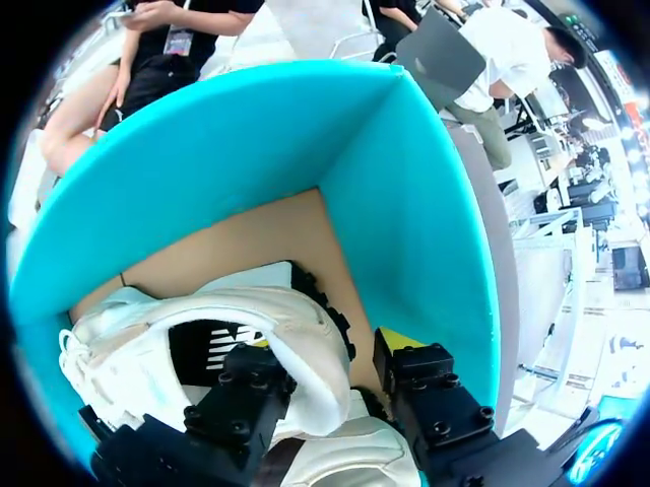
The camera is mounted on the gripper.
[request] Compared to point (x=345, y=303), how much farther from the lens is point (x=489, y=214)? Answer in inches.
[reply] 3.5
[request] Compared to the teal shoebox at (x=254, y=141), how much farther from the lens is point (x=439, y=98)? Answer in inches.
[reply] 21.1
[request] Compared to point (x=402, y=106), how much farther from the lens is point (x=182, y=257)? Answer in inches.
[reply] 3.1
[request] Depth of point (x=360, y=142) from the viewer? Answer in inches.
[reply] 3.9
